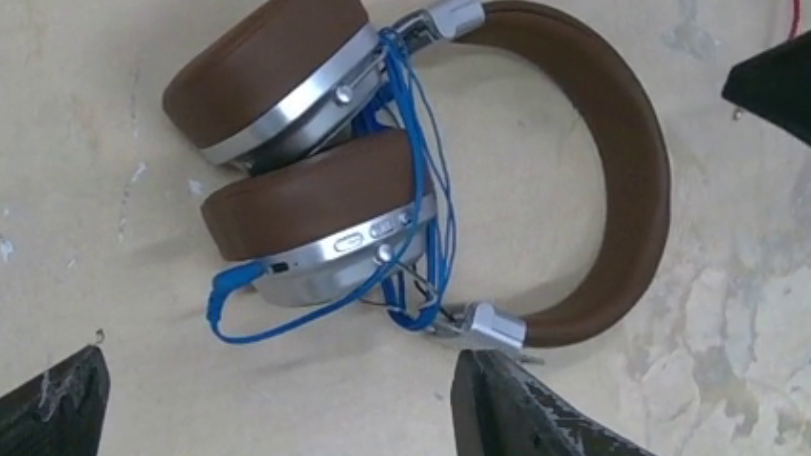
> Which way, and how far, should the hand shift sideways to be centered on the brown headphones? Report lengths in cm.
1.4 cm left
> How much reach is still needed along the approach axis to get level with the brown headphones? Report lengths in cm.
12.4 cm
